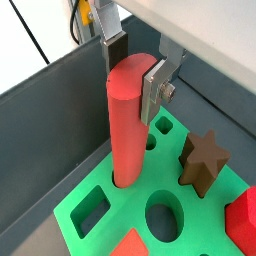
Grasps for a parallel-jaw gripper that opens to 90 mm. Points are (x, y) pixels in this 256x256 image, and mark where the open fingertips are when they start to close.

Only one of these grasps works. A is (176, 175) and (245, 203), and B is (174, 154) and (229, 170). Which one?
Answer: B

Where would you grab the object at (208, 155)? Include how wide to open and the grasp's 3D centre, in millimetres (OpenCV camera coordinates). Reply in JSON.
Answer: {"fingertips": [[175, 145], [225, 185]], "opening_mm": 75, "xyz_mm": [104, 39, 220]}

